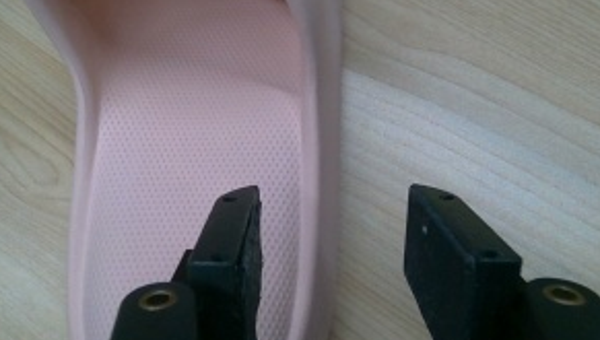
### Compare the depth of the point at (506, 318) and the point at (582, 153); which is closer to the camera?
the point at (506, 318)

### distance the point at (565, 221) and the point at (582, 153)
0.027 m

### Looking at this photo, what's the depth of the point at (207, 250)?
0.075 m

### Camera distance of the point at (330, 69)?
0.161 m

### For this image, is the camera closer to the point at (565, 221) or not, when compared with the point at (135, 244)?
no

